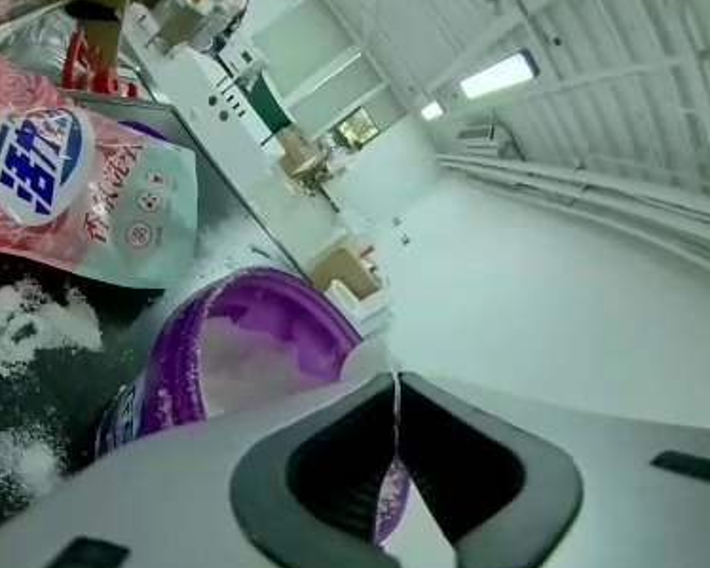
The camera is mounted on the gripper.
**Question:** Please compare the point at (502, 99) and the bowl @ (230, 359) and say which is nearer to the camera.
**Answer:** The bowl @ (230, 359) is closer.

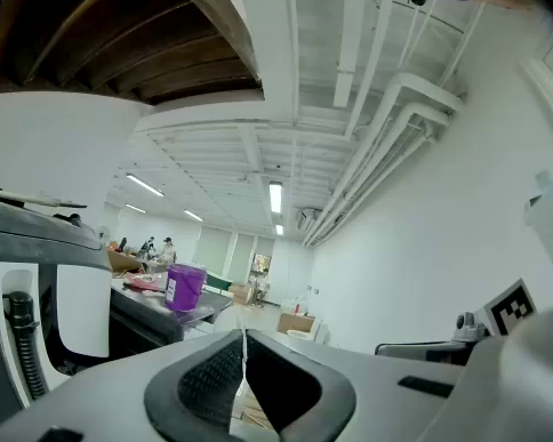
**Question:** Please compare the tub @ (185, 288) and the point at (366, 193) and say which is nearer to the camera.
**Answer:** The tub @ (185, 288) is closer.

